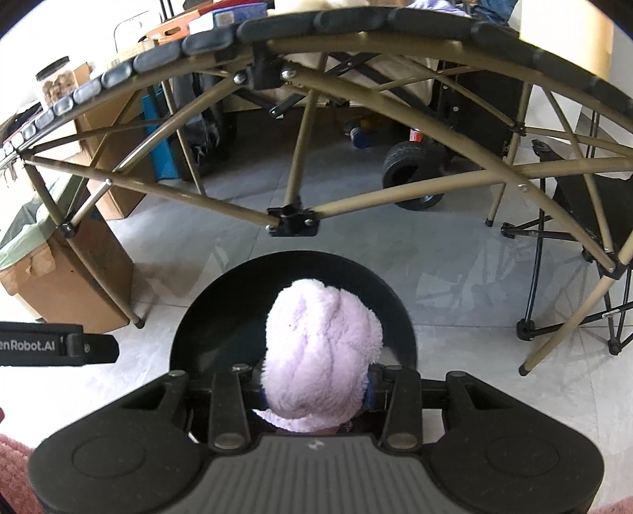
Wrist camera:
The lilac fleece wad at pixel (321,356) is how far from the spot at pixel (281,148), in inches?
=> 42.4 in
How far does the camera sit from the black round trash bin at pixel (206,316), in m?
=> 0.287 m
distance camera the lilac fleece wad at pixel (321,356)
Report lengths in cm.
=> 9.9 cm
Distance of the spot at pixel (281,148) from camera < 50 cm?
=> No
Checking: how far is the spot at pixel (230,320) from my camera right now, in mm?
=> 318 mm
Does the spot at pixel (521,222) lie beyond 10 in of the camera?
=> Yes
